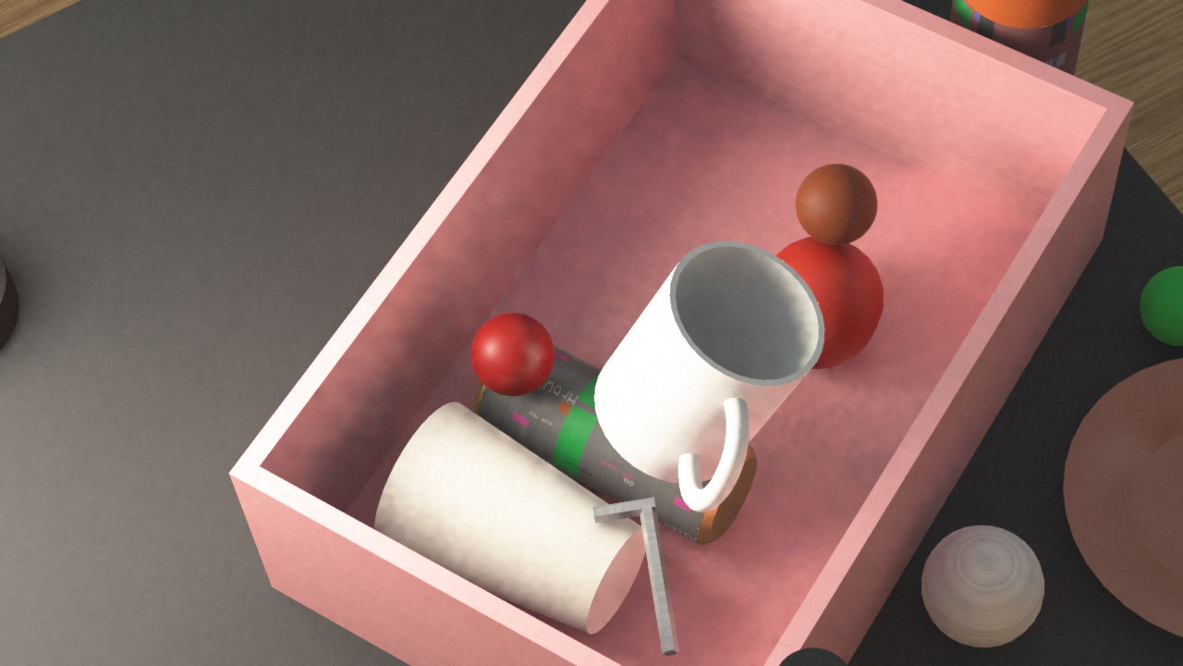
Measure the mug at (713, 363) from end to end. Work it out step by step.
True size ≈ 11.6 cm
Opposite edges: (639, 468), (786, 263)
Size in the image = √((786 - 639)² + (468 - 263)²) = 252 px
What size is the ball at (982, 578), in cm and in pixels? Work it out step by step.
True size ≈ 5.6 cm
Opposite edges: (982, 525), (982, 647)
Size in the image = 647 - 525 = 122 px
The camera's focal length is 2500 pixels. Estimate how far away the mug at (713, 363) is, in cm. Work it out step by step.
Distance from the camera = focal length · true size / size in the image = 2500 · 11.6 / 252 = 115.1 cm
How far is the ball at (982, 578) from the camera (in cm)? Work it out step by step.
Distance from the camera = focal length · true size / size in the image = 2500 · 5.6 / 122 = 114.8 cm
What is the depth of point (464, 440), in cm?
116.6
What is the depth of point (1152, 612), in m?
1.171
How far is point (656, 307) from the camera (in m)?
1.111
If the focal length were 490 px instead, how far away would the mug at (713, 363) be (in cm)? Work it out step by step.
Distance from the camera = focal length · true size / size in the image = 490 · 11.6 / 252 = 22.6 cm
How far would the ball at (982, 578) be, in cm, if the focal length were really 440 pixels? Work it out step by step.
Distance from the camera = focal length · true size / size in the image = 440 · 5.6 / 122 = 20.2 cm
